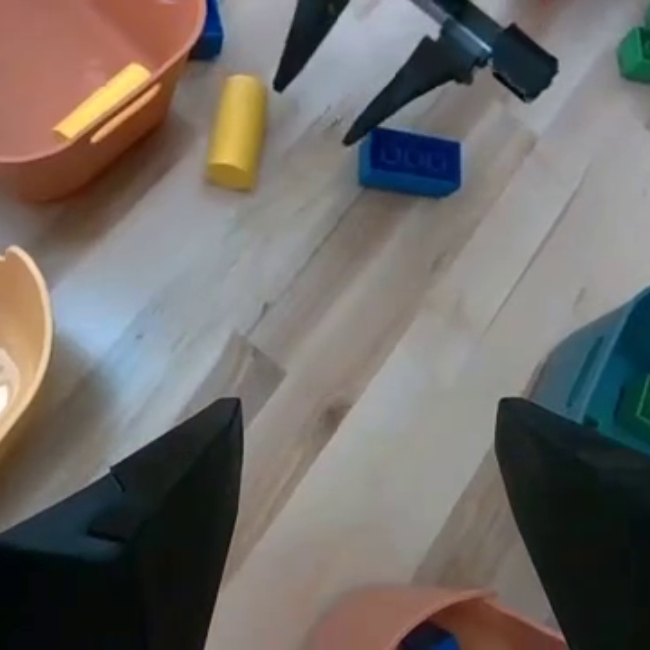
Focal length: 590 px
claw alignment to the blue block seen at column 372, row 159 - right 0.026 m and up 0.031 m
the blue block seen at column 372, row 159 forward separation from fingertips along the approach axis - 0.289 m
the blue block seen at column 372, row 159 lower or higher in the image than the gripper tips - higher
